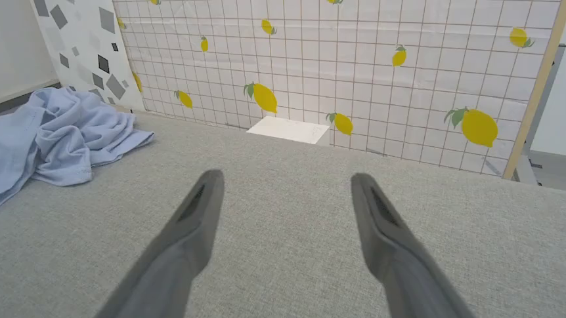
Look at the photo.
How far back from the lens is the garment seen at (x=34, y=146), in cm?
35.4cm

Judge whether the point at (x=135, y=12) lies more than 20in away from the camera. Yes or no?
Yes

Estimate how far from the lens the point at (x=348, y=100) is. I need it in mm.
882mm

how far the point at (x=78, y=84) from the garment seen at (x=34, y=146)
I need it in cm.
127.4cm

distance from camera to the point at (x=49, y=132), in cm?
35.0cm

